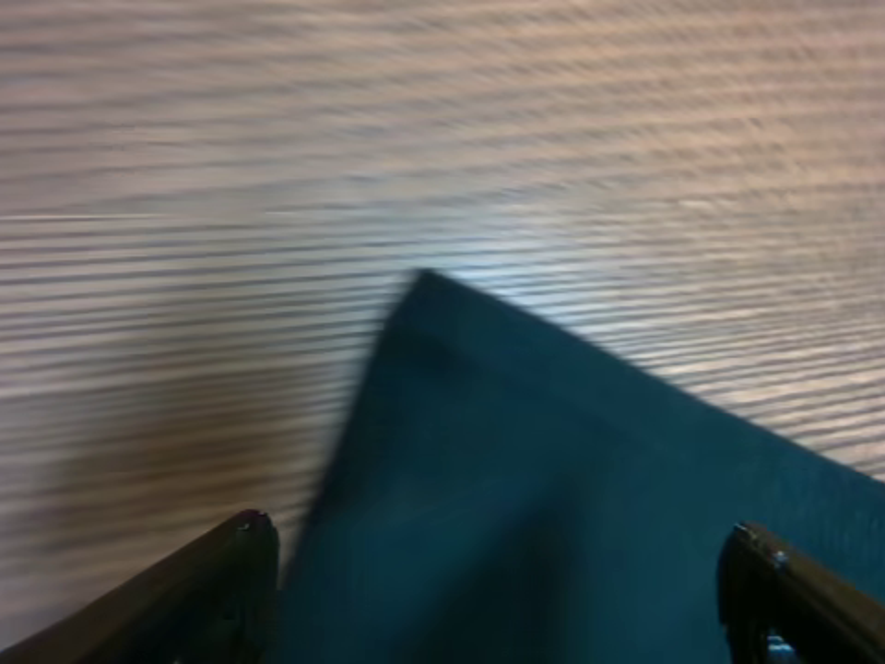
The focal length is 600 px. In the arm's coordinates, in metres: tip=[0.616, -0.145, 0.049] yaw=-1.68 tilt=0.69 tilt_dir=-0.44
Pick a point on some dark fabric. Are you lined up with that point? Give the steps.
Dark fabric: at (541, 491)
Going straight down, the gripper lands at: (446, 514)
Error right in the image ≈ 0.023 m
Error up in the image ≈ 0.004 m
Image right, in the arm's axes = (cos(yaw), sin(yaw)) = (cos(-1.68), sin(-1.68)) = (-0.109, -0.994)
Image up, in the arm's axes = (-sin(yaw), cos(yaw)) = (0.994, -0.109)
Move = error right × image right + error up × image up = 0.023 × (-0.109, -0.994) + 0.004 × (0.994, -0.109) = (0.001, -0.023) m
New position = tip + move = (0.616, -0.145) + (0.001, -0.023) = (0.617, -0.168) m
Length of the move = √(0.001² + (-0.023)²) = 0.023 m
Lined up (within 0.02 m)? 0.023 ≥ 0.02, so no
